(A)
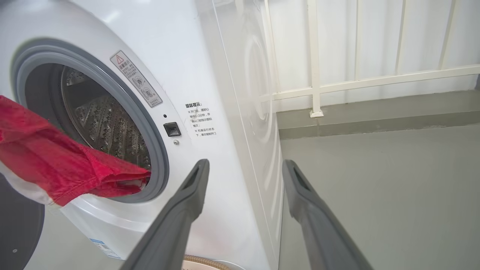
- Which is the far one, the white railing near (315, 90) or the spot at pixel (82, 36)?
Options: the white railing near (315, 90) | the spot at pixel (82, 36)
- the white railing near (315, 90)
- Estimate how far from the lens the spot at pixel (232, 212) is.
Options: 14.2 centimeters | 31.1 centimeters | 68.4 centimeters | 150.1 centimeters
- 31.1 centimeters
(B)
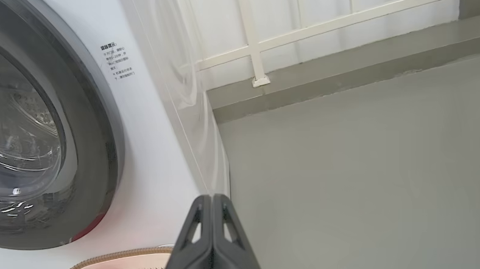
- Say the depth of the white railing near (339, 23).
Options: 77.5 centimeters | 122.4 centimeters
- 122.4 centimeters
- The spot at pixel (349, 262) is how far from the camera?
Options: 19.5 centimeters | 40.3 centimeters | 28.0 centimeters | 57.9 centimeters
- 57.9 centimeters
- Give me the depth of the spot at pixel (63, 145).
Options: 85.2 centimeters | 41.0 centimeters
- 41.0 centimeters
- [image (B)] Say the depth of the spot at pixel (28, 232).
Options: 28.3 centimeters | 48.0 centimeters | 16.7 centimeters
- 48.0 centimeters
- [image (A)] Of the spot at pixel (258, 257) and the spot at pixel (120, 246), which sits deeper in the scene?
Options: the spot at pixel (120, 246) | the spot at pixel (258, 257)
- the spot at pixel (120, 246)
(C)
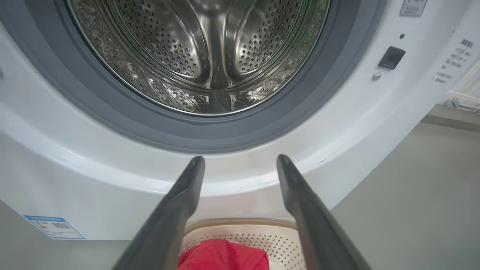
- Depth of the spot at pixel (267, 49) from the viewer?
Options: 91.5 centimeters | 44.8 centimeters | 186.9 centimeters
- 44.8 centimeters
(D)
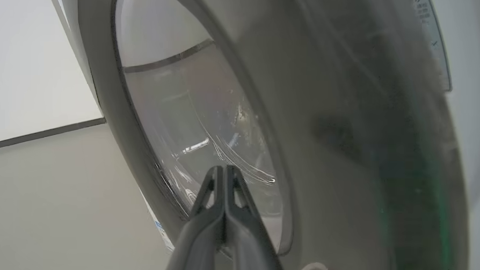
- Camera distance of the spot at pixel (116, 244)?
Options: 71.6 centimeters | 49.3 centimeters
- 71.6 centimeters
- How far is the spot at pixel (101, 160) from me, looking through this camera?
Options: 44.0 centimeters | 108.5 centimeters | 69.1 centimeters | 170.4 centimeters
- 108.5 centimeters
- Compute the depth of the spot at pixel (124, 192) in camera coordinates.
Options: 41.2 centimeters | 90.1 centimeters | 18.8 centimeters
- 90.1 centimeters
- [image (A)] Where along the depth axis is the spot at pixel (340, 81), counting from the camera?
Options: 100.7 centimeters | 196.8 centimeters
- 100.7 centimeters
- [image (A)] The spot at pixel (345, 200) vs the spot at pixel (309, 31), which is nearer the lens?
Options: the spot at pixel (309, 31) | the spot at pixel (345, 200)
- the spot at pixel (345, 200)
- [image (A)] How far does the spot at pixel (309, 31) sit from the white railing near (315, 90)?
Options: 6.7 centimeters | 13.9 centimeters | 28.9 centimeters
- 28.9 centimeters
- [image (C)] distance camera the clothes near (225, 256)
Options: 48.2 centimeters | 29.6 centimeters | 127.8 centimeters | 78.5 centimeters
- 29.6 centimeters
